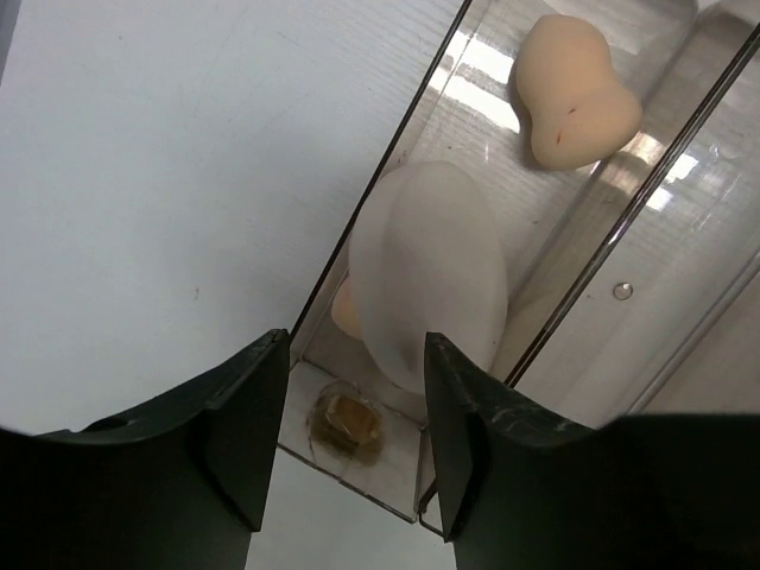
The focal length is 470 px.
Counting only the direction the gripper points, the beige round puff seen at x=434, y=273 is ahead of the jaw tips by 2.4 cm.
Measured left/right from the fingertips, the beige round puff seen at x=434, y=273 sits 2.7 cm right.
